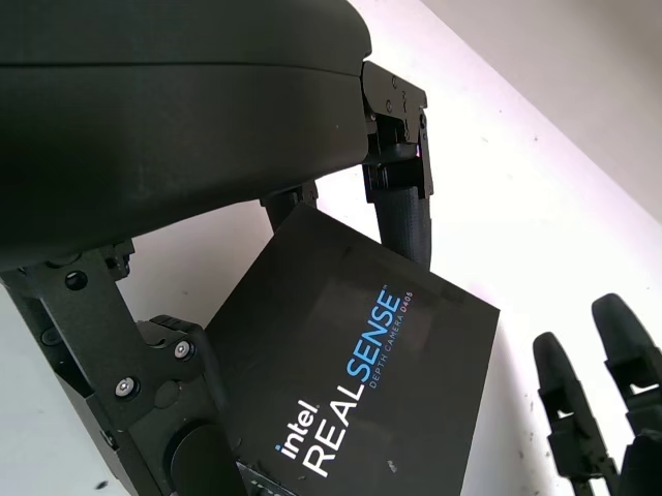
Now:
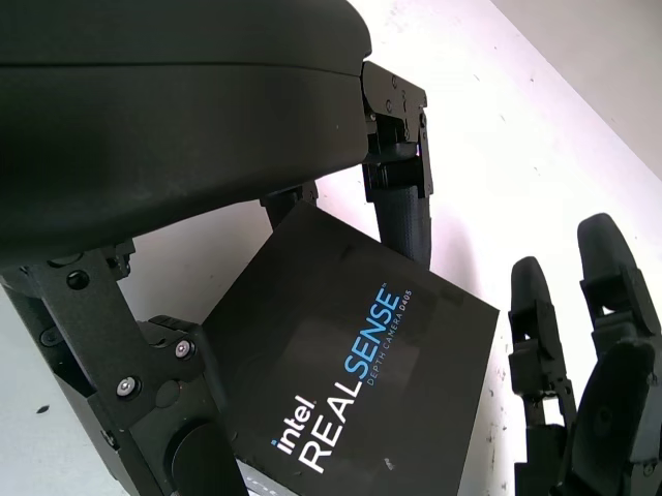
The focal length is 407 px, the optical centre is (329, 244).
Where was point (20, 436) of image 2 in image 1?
out of view
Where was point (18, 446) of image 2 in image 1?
out of view
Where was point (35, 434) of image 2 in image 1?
out of view
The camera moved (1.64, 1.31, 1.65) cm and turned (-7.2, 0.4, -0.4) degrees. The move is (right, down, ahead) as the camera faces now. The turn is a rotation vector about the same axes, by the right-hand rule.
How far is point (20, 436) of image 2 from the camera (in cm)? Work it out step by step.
Match in image 1: out of view, so can't triangulate
Depth by eye ~ 14.2 cm
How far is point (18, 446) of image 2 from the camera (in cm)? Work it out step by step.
Match in image 1: out of view, so can't triangulate
Depth by eye ~ 14.1 cm
